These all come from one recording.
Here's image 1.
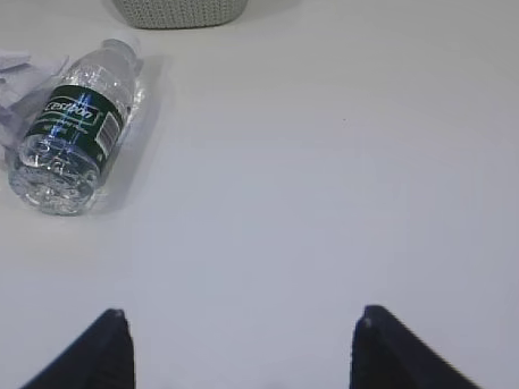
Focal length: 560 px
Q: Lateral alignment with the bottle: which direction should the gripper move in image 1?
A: Left.
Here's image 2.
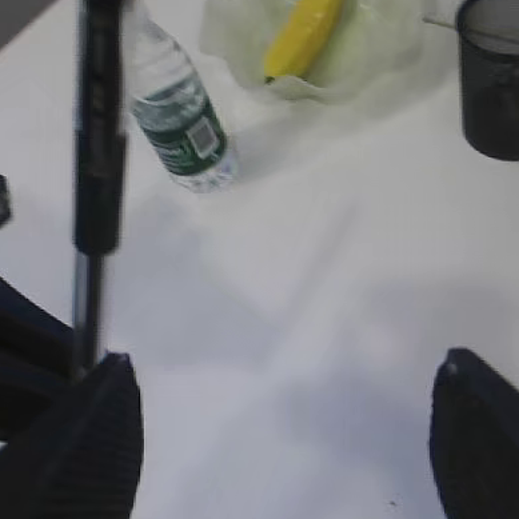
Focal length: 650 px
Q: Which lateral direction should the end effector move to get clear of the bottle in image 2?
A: Right.
